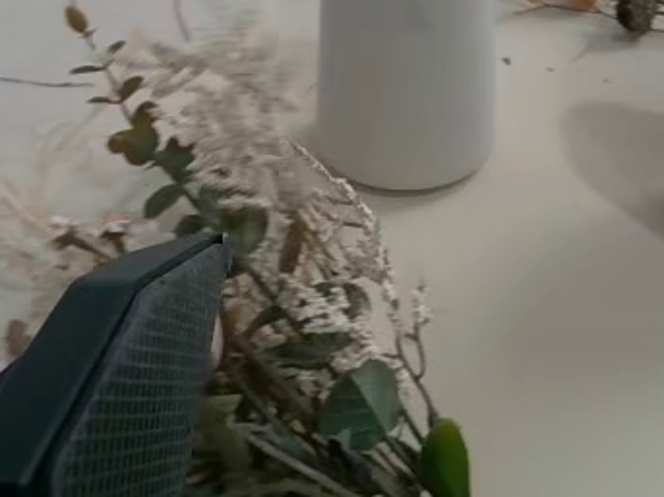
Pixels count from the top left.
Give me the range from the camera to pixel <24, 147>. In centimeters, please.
approximately 35.0 cm
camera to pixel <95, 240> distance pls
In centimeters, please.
approximately 23.5 cm
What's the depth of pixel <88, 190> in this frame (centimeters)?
approximately 32.2 cm
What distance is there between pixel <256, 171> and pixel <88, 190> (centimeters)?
approximately 11.9 cm
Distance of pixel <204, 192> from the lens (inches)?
approximately 8.7 in
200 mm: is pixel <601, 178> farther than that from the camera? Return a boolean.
true
